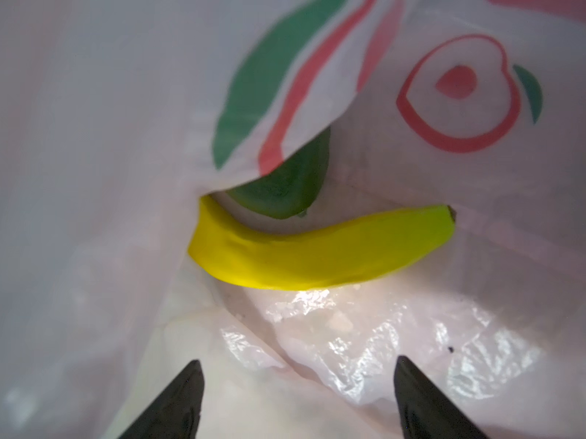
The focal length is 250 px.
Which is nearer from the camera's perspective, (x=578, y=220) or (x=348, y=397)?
(x=578, y=220)

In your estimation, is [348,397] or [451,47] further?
[348,397]

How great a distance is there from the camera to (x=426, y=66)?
0.122 meters

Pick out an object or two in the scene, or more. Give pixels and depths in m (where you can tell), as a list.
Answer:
- yellow banana [318, 251]: 0.139 m
- green fruit [288, 186]

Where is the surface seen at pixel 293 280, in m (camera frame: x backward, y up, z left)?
(-0.140, -0.032, 0.000)

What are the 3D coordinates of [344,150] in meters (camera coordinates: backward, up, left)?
(-0.139, 0.035, -0.029)

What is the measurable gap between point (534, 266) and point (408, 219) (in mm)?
58

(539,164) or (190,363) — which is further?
(539,164)

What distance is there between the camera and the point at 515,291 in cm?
11.8

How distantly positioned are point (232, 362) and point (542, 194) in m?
0.203

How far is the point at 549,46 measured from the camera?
107 mm

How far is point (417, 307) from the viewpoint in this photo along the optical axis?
0.134 meters

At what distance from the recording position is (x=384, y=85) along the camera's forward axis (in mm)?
130

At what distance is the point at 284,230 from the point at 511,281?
4.64 inches

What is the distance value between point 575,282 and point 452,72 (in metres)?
0.105

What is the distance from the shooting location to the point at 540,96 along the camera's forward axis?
109 millimetres

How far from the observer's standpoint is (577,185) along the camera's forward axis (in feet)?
0.353

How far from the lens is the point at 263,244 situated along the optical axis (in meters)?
0.145
